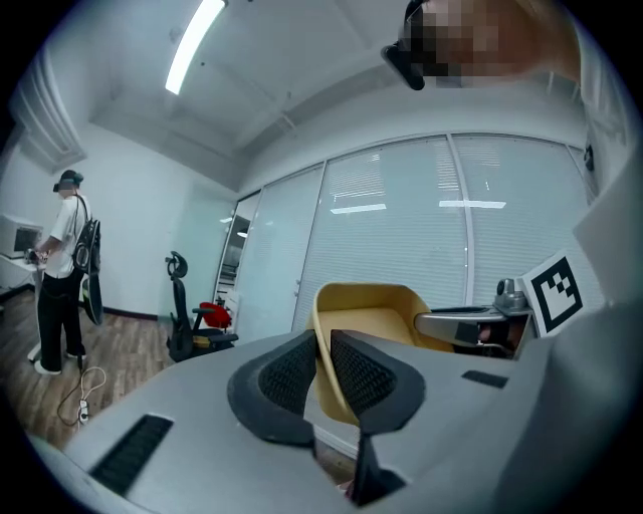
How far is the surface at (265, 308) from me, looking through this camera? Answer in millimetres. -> 1356 mm
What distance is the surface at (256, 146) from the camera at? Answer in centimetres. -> 249.8 cm
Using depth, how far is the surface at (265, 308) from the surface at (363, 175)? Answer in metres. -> 1.457 m
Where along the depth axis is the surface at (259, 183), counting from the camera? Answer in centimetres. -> 212.6 cm
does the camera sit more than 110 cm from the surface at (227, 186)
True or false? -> true
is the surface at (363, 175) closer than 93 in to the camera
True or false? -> true
